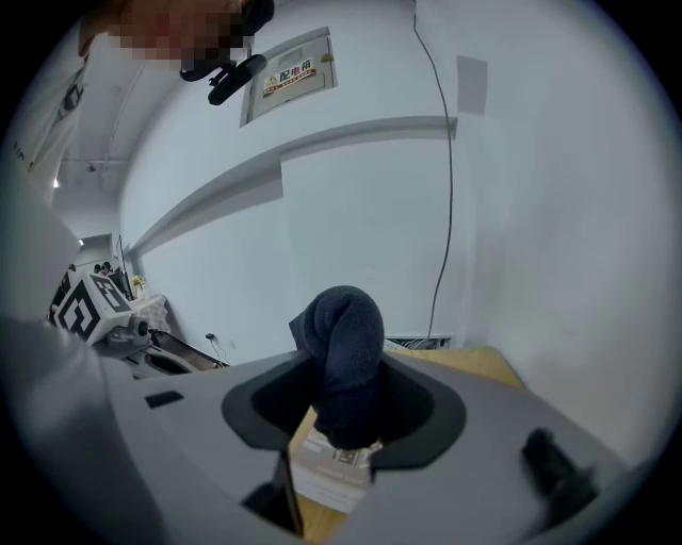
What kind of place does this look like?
It looks like an indoor room with plain white walls.
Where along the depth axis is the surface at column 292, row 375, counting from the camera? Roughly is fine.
Roughly 7 cm.
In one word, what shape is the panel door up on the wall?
Rectangular
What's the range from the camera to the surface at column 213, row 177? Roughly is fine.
Roughly 60 cm.
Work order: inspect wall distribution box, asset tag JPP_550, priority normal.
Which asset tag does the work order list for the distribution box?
The work order lists the asset tag JPP_550.
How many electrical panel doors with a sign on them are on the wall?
Just one
